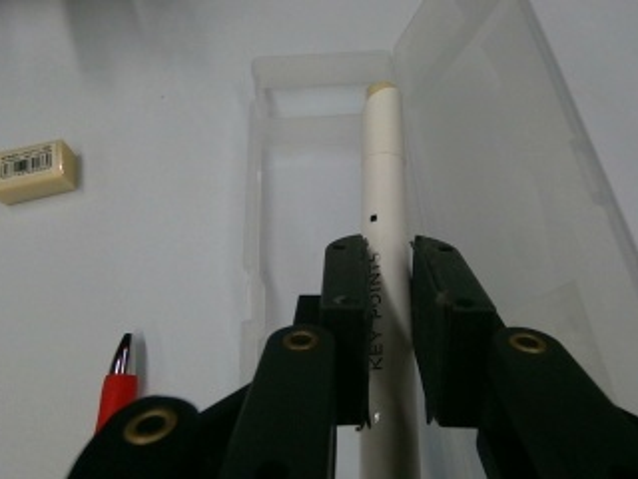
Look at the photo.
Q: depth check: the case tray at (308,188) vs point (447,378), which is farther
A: The case tray at (308,188)
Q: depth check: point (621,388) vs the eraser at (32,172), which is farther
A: The eraser at (32,172)
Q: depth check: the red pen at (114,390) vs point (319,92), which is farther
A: Point (319,92)
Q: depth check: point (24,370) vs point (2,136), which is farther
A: Point (2,136)
